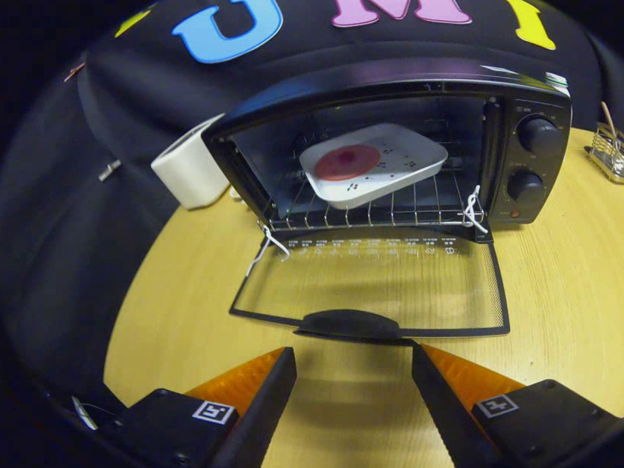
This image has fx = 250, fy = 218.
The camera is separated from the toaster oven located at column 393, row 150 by 257 millimeters.
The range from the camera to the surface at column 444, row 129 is 287 millimeters.
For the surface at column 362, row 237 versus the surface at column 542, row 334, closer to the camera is the surface at column 542, row 334.
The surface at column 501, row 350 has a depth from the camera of 147 millimeters.
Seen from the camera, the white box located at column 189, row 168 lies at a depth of 417 millimeters.
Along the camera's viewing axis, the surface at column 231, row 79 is 520 millimeters out.
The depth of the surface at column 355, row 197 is 225 millimeters.
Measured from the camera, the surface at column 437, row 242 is 249 millimeters away.
